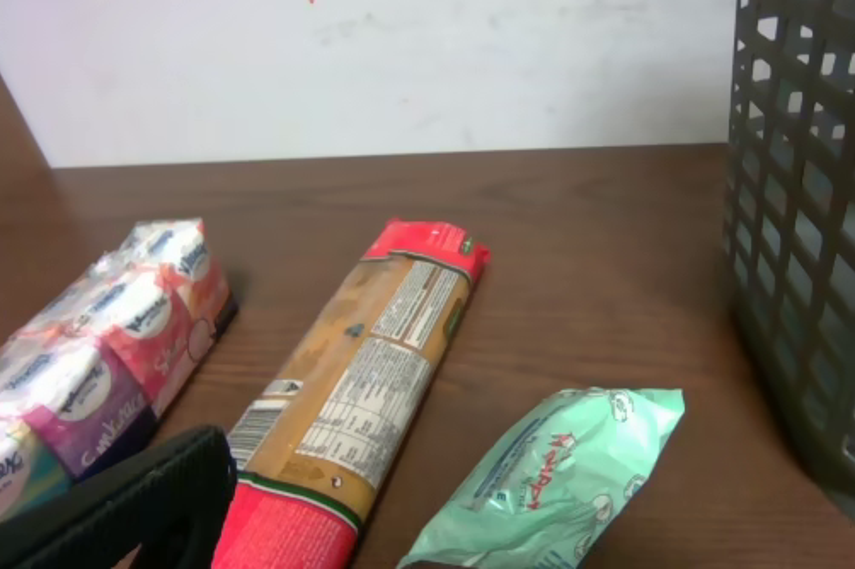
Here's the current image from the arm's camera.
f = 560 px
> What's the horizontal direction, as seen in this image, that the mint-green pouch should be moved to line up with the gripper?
Left.
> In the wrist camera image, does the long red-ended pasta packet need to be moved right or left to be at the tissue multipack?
Left.
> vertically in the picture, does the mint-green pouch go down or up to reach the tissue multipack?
Up.
